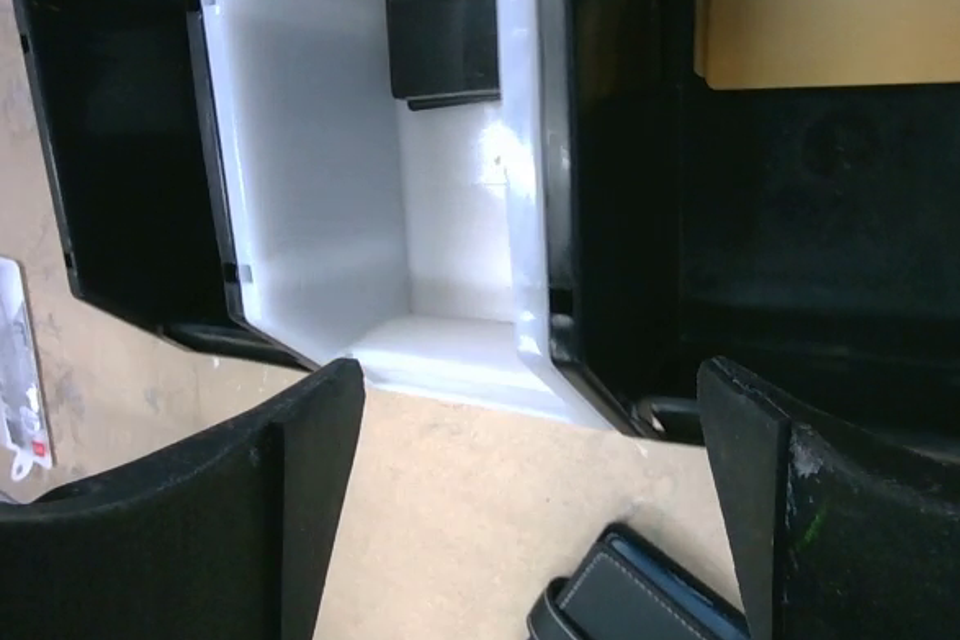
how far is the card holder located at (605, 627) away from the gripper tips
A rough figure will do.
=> 149mm.
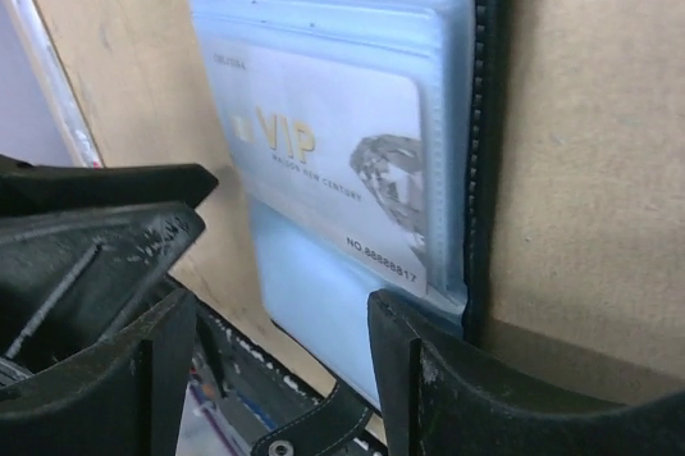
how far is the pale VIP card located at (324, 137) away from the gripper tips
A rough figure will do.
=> 51mm.
